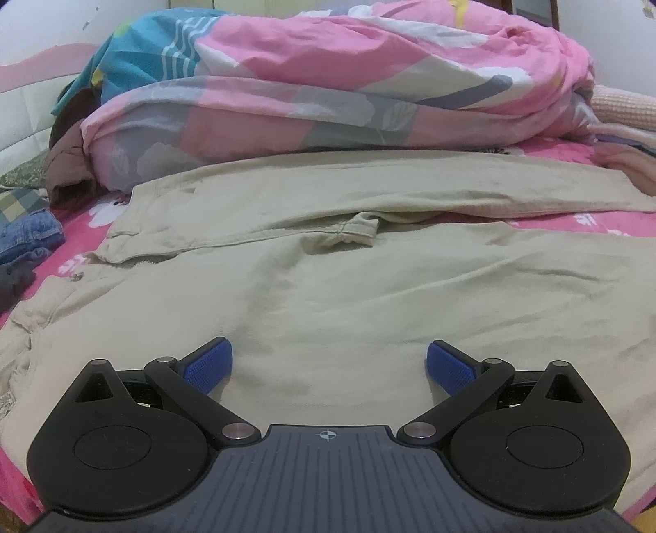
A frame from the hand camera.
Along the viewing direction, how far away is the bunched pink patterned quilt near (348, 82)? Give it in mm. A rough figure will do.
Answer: 369 mm
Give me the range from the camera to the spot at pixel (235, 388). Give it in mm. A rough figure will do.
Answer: 139 mm
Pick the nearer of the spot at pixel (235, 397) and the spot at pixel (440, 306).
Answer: The spot at pixel (235, 397)
